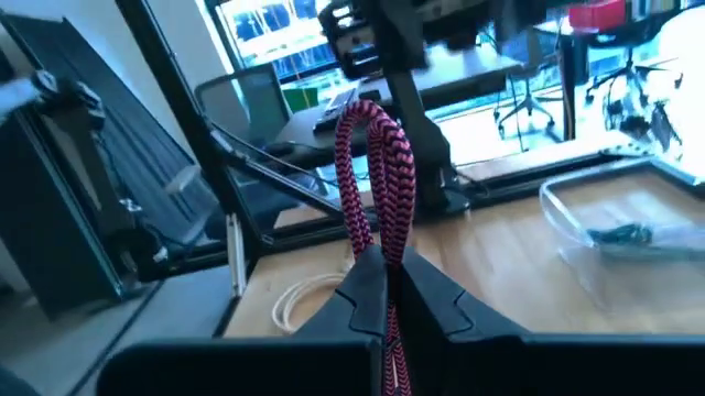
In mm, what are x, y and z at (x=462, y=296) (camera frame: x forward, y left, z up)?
(72, -21, -20)

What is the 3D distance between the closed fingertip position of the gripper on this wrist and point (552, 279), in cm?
44.0

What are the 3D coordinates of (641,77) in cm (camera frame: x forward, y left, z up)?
(311.4, -249.0, 107.9)

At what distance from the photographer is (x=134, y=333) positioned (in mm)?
2140

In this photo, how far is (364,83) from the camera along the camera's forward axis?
4.149 feet

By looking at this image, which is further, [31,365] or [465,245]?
[31,365]

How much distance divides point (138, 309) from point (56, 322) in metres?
0.720

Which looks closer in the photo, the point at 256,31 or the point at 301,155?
the point at 301,155

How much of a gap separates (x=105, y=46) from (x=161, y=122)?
27.14 inches

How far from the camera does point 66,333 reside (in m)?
2.375

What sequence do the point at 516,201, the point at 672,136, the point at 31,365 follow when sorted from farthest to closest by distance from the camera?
the point at 31,365 → the point at 672,136 → the point at 516,201

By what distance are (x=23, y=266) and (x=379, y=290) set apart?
130.87 inches

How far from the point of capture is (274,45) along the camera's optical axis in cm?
346.1

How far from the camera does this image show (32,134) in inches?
82.32

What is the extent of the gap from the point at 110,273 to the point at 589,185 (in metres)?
2.948

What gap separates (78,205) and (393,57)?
9.236 ft

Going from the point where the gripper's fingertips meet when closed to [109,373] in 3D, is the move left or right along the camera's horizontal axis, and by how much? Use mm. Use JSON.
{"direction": "left", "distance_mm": 35}

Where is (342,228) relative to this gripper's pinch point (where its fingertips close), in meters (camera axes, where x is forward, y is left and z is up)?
(0.602, 0.045, -0.038)

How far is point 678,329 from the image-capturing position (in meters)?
0.362

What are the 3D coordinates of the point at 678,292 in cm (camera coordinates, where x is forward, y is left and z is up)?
(39.7, -35.8, -10.4)

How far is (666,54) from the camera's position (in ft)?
10.621

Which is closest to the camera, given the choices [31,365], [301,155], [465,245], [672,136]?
[465,245]

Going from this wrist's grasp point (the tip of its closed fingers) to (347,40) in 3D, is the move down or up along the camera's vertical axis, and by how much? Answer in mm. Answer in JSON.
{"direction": "up", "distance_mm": 140}

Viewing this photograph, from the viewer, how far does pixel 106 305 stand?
2.565 m

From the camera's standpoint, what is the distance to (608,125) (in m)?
1.963

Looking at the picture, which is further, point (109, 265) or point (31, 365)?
point (109, 265)

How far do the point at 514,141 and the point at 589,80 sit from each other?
89.7 centimetres
